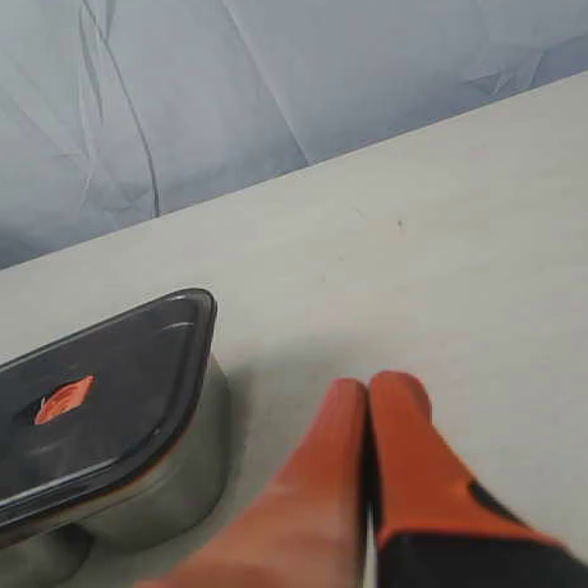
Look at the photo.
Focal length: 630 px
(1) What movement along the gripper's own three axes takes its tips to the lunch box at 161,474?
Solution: 101 mm to the left; 139 mm down; 157 mm forward
